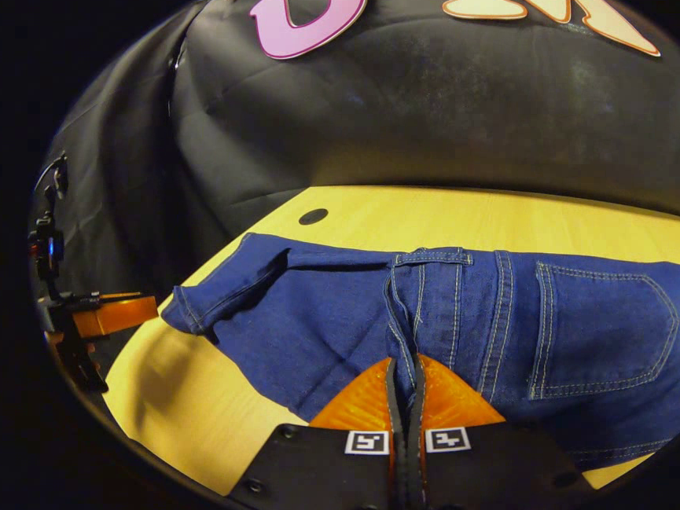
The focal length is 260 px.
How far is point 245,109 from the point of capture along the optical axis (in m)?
0.459

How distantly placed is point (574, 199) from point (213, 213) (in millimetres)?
989

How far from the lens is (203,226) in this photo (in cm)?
79.3

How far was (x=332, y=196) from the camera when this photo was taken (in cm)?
50.3

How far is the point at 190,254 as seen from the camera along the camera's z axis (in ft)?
2.516

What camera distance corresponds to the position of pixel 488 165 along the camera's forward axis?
1.017ft

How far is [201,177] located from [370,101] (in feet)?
2.066

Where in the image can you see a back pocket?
[601,332]

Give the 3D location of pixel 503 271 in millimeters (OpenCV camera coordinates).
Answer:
(123, 15, 161)

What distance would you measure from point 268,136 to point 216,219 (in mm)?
463

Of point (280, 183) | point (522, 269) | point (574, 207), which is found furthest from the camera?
point (280, 183)

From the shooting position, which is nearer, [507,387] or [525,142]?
[507,387]

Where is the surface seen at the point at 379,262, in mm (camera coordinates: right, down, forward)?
(37, 8, 235)

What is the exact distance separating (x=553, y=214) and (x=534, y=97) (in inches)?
7.72

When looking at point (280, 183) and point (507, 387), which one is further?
point (280, 183)

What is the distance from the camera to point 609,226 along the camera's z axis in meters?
0.185

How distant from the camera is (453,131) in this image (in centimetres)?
30.3

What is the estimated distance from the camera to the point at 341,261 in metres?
0.254

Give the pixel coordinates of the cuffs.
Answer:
(192, 317)
